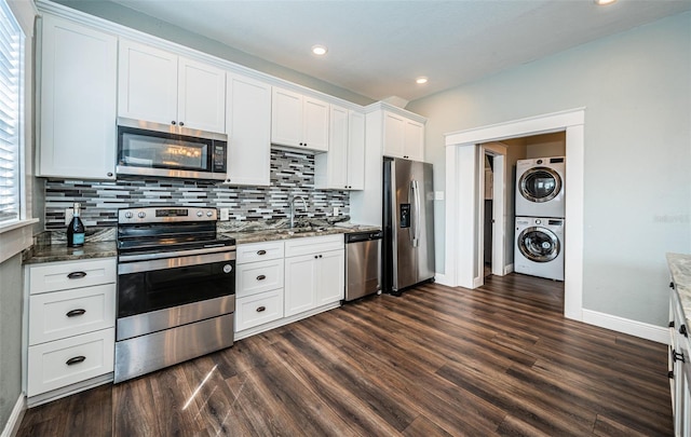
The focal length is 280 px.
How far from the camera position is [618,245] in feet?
8.68

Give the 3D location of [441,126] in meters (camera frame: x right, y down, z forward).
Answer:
(1.35, -1.30, 4.02)

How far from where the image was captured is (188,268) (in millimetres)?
2049

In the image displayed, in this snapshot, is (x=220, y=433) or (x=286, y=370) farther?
(x=286, y=370)

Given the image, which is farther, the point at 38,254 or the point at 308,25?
the point at 308,25

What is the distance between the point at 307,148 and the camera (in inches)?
127

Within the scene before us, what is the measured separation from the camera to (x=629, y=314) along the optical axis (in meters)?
2.59

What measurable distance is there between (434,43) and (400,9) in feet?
2.24

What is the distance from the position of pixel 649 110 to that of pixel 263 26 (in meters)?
3.47

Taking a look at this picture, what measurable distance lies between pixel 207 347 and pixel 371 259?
1.96 m

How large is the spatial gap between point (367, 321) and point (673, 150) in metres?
3.00

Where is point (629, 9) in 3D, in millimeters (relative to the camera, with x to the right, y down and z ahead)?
(2290, -1686, 2291)

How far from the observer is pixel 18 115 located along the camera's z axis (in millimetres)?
1527

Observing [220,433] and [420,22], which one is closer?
[220,433]

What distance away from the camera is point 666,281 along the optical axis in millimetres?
2416

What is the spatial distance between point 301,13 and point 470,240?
3225mm

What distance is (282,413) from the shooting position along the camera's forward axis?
1590 mm

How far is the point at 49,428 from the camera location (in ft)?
4.77

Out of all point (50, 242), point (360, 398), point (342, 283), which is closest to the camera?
point (360, 398)

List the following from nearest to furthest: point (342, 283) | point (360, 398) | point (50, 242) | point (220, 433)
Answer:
point (220, 433)
point (360, 398)
point (50, 242)
point (342, 283)

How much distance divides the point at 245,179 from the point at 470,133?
2.84 meters

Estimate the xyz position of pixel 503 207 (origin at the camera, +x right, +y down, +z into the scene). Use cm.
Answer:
(258, -18, 463)

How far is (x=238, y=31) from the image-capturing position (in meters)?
2.68
